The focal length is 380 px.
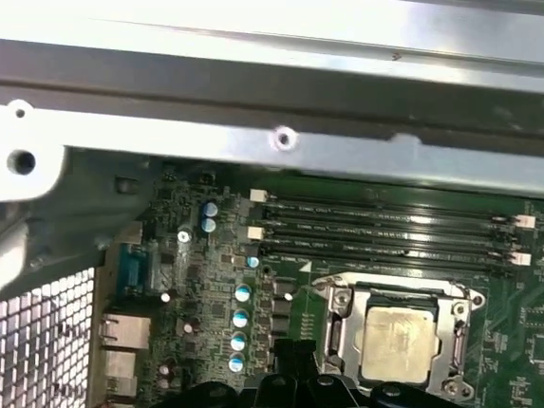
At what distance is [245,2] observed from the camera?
9.38 inches

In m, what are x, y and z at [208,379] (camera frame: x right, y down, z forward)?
(-0.038, 0.104, 0.222)

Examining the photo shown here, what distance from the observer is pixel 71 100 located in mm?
70

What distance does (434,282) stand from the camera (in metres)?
0.221

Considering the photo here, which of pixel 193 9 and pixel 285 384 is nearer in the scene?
pixel 285 384

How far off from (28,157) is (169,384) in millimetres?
178

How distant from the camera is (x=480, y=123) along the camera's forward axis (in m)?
0.070

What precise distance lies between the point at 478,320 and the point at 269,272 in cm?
12.9

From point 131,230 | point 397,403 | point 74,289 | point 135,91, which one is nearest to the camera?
point 135,91

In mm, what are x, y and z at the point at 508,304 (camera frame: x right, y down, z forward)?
(141, 60, 223)

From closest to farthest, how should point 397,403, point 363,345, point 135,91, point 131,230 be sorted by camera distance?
point 135,91, point 397,403, point 131,230, point 363,345

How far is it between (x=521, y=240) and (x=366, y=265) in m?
0.085

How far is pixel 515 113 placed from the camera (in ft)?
0.231

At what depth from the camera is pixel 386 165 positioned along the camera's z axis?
0.235ft

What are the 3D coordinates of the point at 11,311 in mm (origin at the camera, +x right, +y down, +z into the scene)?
(-88, 36, 124)

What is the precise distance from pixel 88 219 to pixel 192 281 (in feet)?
0.346

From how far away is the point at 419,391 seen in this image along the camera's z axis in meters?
0.105

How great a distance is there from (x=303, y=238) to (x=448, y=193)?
8.9cm

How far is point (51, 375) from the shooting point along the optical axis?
151 millimetres

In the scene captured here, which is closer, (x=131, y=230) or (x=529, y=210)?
(x=131, y=230)

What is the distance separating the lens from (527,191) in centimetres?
7.4

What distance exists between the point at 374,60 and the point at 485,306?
6.60 inches

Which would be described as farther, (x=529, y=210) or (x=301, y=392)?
(x=529, y=210)
